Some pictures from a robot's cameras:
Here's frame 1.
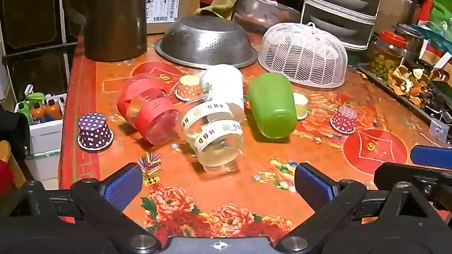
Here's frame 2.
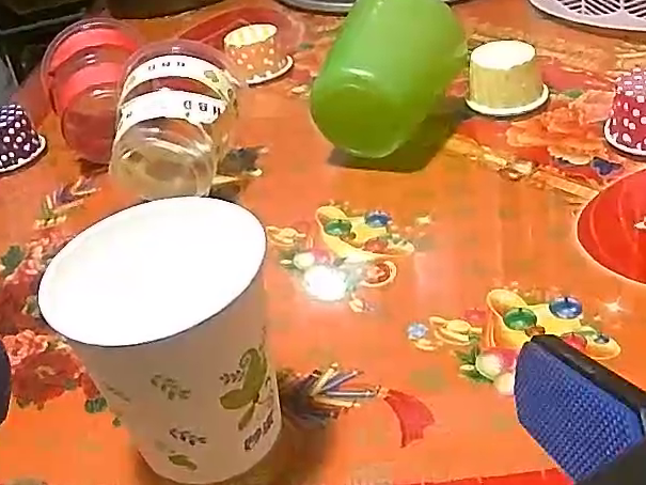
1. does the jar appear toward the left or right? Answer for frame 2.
Left.
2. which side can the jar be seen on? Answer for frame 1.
Right.
